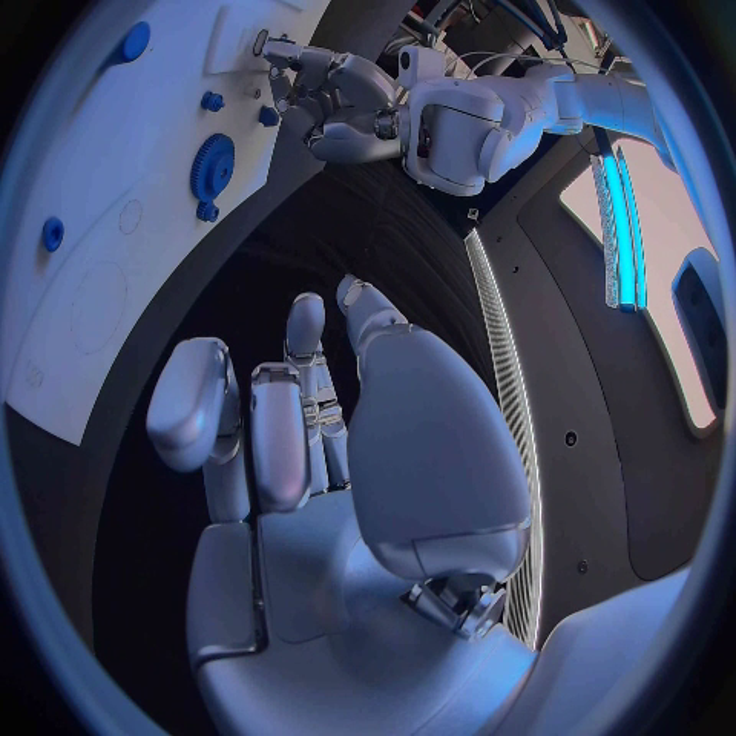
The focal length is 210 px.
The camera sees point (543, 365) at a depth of 116 cm.
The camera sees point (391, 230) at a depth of 124 cm.
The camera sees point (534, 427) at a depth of 108 cm.
